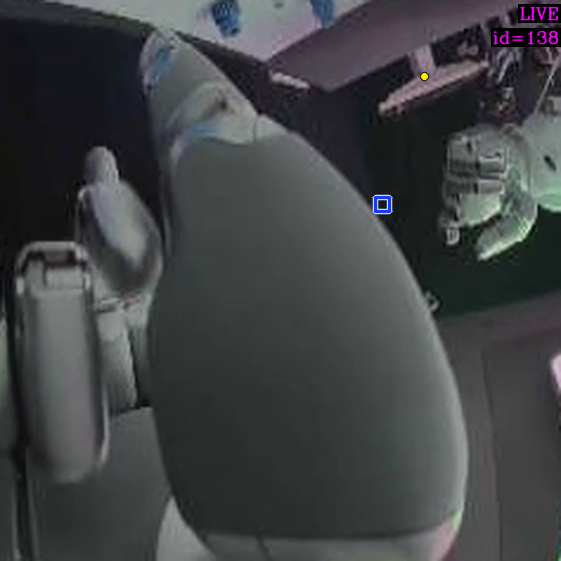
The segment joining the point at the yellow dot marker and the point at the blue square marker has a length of 1296 millimeters.
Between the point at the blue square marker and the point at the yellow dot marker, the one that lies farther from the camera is the point at the blue square marker.
